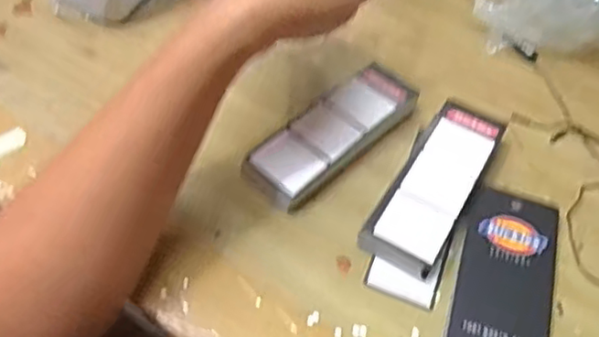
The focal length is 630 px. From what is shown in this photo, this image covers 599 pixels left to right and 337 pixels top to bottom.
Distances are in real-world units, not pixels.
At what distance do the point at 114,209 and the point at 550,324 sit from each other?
22.8 cm

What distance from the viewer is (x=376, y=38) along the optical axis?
1.491 feet

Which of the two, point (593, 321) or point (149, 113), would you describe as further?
point (593, 321)

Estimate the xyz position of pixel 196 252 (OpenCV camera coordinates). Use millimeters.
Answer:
(-55, 44, 331)

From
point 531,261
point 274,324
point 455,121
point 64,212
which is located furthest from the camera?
point 455,121

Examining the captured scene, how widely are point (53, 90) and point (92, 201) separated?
0.488 ft

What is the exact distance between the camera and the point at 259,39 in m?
0.293

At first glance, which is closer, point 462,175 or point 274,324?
point 274,324

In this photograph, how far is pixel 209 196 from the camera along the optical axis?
1.158 feet

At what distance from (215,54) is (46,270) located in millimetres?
118

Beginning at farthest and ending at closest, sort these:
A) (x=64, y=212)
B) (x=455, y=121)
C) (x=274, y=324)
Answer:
(x=455, y=121)
(x=274, y=324)
(x=64, y=212)

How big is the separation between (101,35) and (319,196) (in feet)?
0.623

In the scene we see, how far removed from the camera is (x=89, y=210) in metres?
0.266

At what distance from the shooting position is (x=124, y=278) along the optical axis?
28.2cm

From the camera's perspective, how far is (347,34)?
452 millimetres

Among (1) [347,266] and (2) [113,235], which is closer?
(2) [113,235]

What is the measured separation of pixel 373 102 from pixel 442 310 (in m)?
0.134

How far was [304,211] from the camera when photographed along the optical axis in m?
0.356

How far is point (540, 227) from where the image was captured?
1.188 feet

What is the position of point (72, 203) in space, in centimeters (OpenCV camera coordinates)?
(-9.7, 1.5, 26.3)

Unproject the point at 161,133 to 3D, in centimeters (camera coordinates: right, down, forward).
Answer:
(-6.2, -1.6, 28.0)

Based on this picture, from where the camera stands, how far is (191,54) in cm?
27.8

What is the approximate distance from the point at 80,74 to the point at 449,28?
26.2cm
